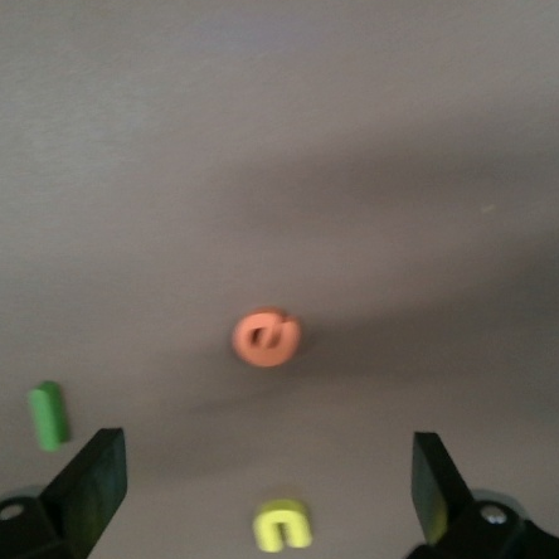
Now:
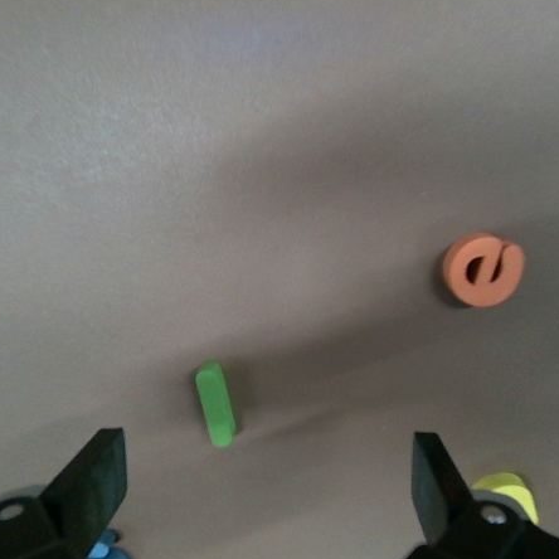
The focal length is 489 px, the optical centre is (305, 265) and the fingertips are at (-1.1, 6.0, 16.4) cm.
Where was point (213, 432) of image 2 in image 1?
[41, 438]
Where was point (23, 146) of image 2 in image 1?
out of view
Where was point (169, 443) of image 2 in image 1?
[8, 442]
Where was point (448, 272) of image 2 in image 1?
[235, 337]
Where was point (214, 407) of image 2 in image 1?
[40, 420]
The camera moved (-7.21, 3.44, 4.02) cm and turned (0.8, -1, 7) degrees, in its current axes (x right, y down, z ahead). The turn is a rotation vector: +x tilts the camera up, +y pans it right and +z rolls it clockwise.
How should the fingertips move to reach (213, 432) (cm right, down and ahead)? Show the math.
Same point in image 1: (41, 438)
Lens distortion: small
Corrected for the turn = (41, 438) rotated by (-0.8, 1, -7) degrees = (74, 474)
Disparity in x = 74 − 213 = -139 px
Pixels from centre = 74 − 305 = -231 px
Depth = (focal length × move right − pixels from centre × move ahead) / disparity = (489 × (-7.21) − (-231) × 4.02) / (-139) = (-3525.69 − (-928.62)) / (-139) = -2597.07 / (-139) = 18.7 cm
Right of the camera = (x − centre x) × depth / focal length = (213 − 305) × 18.7 / 489 = -3.5 cm
Down from the camera = (y − centre y) × depth / focal length = (432 − 265) × 18.7 / 489 = 6.4 cm
Offset = (right, down, depth) − fingertips = (-3.5, 6.4, 18.7) − (-1.1, 6.0, 16.4) = (-2.4, 0.4, 2.3) cm
Between the fingers? no
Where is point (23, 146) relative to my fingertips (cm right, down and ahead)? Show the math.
Same point in image 1: out of view, so can't triangulate
Estimated depth ≈ 16.3 cm
Right of the camera = (x − centre x) × depth / focal length = (23 − 305) × 16.3 / 489 = -9.4 cm
Down from the camera = (y − centre y) × depth / focal length = (146 − 265) × 16.3 / 489 = -4.0 cm
Offset = (right, down, depth) − fingertips = (-9.4, -4.0, 16.3) − (-1.1, 6.0, 16.4) = (-8.3, -10.0, -0.1) cm
Between the fingers? no
